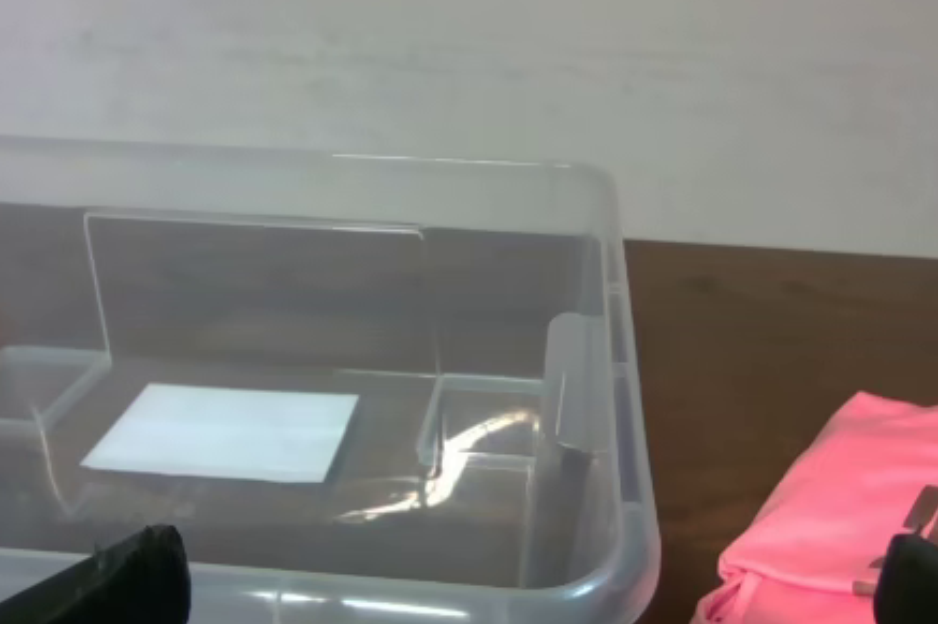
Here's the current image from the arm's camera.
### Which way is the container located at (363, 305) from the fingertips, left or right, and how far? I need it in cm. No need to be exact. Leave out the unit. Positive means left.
10

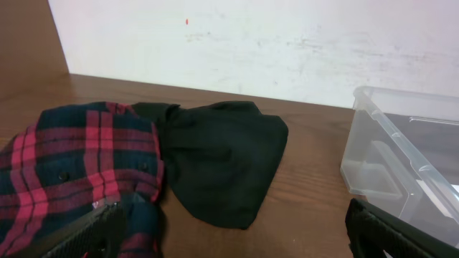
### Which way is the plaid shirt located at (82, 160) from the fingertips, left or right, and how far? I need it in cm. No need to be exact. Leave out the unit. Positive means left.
16

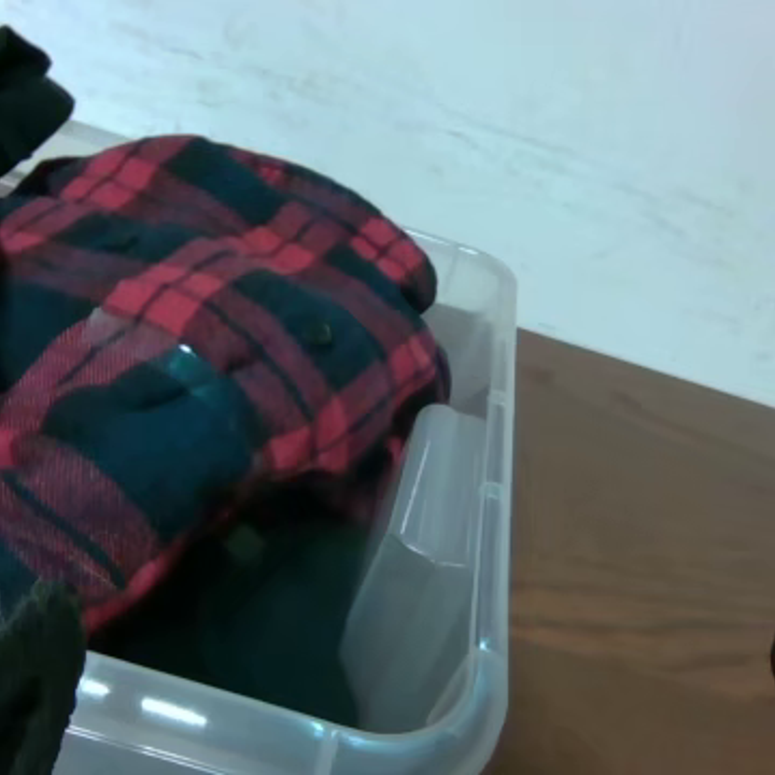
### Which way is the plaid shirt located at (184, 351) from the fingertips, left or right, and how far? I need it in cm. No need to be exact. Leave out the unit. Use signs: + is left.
7

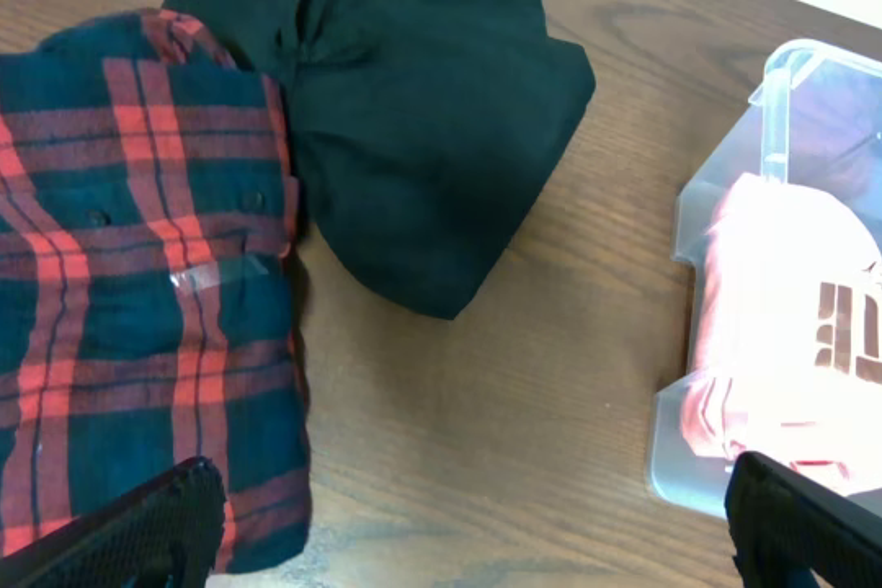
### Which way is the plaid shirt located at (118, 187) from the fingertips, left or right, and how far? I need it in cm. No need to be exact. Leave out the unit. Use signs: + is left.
18

